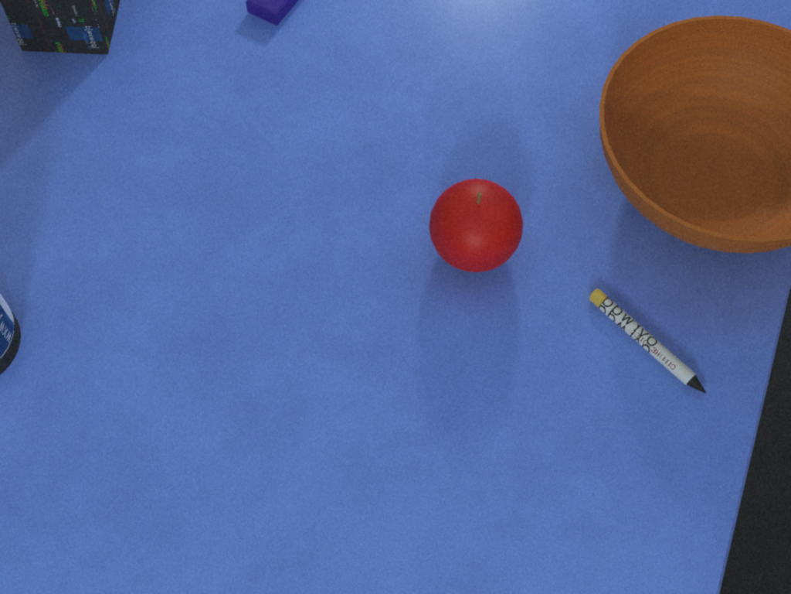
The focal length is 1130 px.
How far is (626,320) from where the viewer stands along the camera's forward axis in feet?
2.440

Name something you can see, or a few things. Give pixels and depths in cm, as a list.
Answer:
- pen (646, 339): 73.8 cm

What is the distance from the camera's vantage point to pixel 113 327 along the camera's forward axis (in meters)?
0.753

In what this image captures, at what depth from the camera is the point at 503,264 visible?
0.775 meters

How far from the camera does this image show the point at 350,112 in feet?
2.741

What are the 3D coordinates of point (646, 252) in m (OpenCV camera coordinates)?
(0.173, -0.031, 0.779)

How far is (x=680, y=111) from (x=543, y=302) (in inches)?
7.29

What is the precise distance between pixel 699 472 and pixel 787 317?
950 millimetres

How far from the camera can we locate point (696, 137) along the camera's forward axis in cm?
81.9

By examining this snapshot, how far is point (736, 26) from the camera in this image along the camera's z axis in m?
0.793

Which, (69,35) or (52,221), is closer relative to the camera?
(52,221)

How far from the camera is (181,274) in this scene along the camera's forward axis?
0.772 meters

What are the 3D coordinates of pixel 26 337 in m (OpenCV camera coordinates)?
(-0.245, 0.027, 0.750)

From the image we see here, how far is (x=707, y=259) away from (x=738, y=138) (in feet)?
0.339

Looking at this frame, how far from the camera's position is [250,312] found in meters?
0.758

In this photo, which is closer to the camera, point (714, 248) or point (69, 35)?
point (714, 248)

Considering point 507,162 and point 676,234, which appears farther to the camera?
point 507,162

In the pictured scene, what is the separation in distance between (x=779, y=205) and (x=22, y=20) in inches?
22.11
